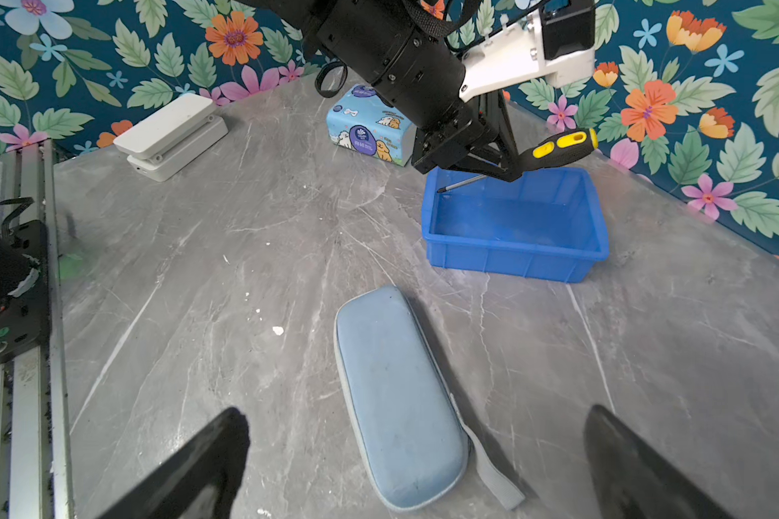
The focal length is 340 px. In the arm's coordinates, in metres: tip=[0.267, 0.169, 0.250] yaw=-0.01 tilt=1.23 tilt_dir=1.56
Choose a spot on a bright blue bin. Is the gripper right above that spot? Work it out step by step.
Bright blue bin: pixel (528, 228)
Going straight down, the gripper lands at: (404, 513)
Offset right in the picture: about 0.165 m
Offset up in the picture: about 0.280 m
Picture right, in the arm's axes = (cos(yaw), sin(yaw)) = (cos(-0.01), sin(-0.01)) = (1.000, -0.010)
Picture up, in the arm's axes = (-sin(yaw), cos(yaw)) = (0.010, 1.000)
Move = offset right * picture right + offset up * picture up = 0.165 * (1.000, -0.010) + 0.280 * (0.010, 1.000) = (0.168, 0.278) m
New position = tip + move = (0.267, 0.169) + (0.168, 0.278) = (0.435, 0.447) m
Length of the move = sqrt(0.168^2 + 0.278^2) = 0.325 m
Lined up (within 0.02 m)? 0.325 >= 0.02, so no
